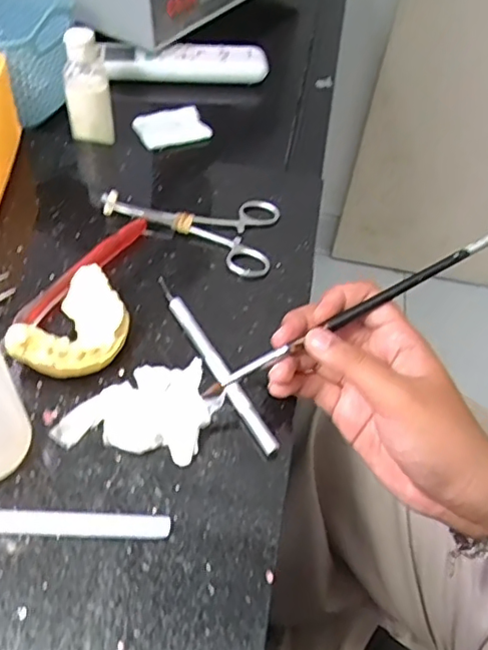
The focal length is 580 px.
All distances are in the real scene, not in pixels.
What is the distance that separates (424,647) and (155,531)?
0.903 ft

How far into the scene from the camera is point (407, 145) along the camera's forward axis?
1.223 meters

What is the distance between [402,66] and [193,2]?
672 millimetres

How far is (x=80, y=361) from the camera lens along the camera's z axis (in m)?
0.310

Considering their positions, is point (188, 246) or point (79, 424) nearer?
point (79, 424)

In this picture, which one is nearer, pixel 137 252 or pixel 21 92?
pixel 137 252

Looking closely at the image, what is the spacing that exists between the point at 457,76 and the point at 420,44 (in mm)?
94

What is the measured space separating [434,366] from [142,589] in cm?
17.3

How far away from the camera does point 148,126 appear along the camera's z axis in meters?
0.509

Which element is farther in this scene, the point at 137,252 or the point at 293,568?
the point at 293,568

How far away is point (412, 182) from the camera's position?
1.290 m

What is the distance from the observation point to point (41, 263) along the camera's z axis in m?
0.374

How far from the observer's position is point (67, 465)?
0.952 ft

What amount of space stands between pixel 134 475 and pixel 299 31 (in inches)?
23.30

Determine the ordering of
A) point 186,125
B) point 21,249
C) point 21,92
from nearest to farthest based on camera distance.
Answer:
point 21,249 < point 21,92 < point 186,125

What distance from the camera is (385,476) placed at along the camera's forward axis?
1.004 feet

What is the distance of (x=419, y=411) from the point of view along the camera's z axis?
27.3cm

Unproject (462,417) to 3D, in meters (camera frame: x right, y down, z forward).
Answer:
(0.107, 0.045, 0.284)

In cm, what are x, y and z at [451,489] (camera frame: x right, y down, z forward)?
(9.9, 7.9, 27.8)

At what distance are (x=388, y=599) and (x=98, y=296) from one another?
308 mm

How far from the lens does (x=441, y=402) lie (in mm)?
280

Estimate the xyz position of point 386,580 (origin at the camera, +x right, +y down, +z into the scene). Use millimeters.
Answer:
(104, 187, 426)

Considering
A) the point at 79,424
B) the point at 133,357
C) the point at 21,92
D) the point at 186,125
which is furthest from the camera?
the point at 186,125
